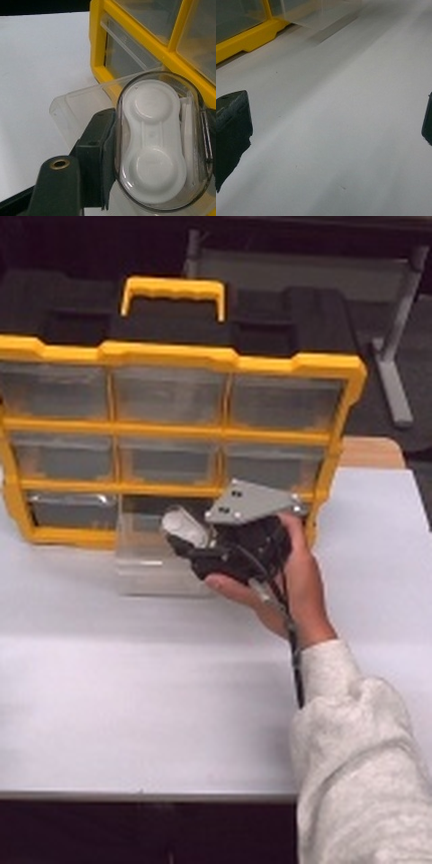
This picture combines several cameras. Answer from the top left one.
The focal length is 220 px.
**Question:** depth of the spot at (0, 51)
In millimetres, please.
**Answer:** 370

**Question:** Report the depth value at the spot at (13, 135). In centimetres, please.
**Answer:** 26.1

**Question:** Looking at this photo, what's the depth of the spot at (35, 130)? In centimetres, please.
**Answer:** 26.8

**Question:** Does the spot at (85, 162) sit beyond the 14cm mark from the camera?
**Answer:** No.

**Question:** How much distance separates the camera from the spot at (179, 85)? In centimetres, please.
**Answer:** 9.1

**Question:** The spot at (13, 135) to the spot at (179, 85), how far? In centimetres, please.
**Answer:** 22.0

